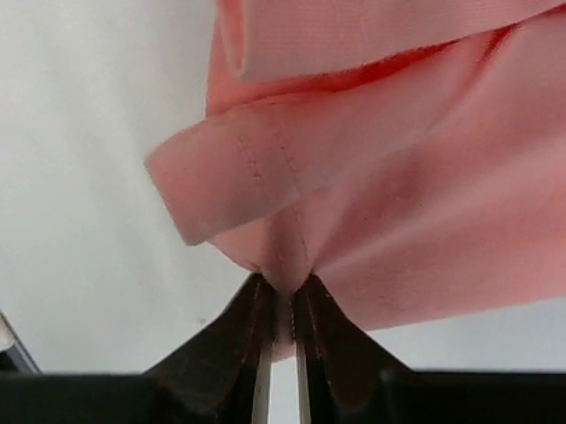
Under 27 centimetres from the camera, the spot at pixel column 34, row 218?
yes
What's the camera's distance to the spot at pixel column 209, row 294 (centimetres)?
22.3 centimetres
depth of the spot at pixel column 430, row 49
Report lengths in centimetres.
14.1 centimetres
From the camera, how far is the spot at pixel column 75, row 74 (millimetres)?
166 millimetres
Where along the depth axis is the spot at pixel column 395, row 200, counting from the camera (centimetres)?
16.3 centimetres
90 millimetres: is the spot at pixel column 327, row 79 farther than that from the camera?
yes
